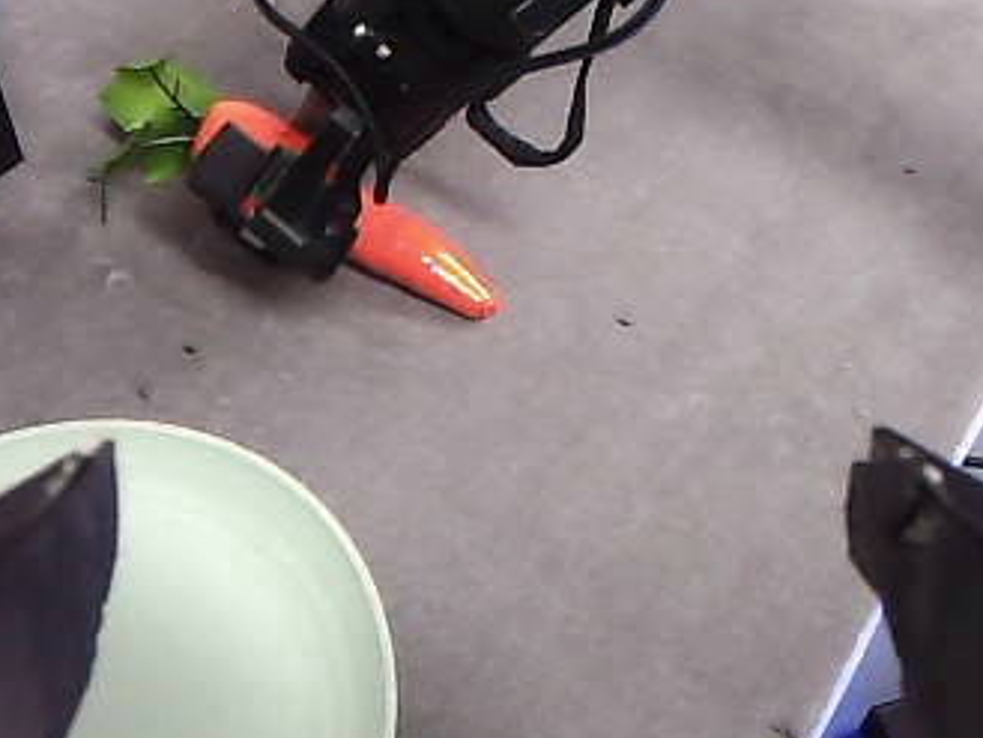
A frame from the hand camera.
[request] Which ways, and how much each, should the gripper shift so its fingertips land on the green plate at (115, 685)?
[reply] left: 115 millimetres, down: 213 millimetres, forward: 225 millimetres
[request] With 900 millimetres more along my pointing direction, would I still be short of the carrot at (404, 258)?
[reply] no
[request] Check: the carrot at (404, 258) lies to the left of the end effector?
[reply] yes
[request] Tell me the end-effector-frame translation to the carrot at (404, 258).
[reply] left: 33 millimetres, down: 128 millimetres, forward: 362 millimetres
